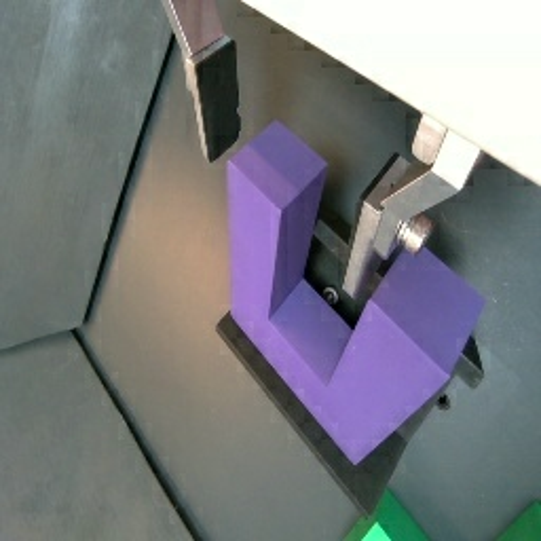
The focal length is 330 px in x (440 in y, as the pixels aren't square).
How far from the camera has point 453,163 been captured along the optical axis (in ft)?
0.26

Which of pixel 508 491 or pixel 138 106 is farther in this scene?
pixel 138 106

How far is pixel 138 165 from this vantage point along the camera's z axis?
0.961 ft

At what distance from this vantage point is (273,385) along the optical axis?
0.652 ft

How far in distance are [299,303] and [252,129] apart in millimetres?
107

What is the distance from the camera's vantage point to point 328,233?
0.535 ft

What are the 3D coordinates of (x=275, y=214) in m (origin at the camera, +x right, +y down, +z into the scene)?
(0.004, -0.016, 0.128)

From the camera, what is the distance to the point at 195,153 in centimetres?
26.1

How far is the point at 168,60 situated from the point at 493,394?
286mm

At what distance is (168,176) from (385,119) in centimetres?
17.4

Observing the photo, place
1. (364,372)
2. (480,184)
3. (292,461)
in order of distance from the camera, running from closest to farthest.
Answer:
1. (364,372)
2. (480,184)
3. (292,461)

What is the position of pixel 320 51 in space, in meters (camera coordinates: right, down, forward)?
(0.035, -0.105, 0.209)

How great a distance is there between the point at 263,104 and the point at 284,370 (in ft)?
0.45

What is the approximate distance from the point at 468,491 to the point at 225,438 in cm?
16.6

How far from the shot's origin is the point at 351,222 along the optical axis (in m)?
0.20

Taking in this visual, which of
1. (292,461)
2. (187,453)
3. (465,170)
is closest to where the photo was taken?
(465,170)

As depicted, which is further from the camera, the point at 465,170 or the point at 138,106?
the point at 138,106

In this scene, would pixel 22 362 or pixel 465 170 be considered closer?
pixel 465 170

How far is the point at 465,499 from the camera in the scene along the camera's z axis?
0.18m

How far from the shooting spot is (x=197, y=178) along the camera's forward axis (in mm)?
262

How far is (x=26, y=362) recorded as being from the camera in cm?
33.3

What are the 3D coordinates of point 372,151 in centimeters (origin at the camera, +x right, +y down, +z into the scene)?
(6.5, -5.3, 19.7)

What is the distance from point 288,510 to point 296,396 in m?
0.09
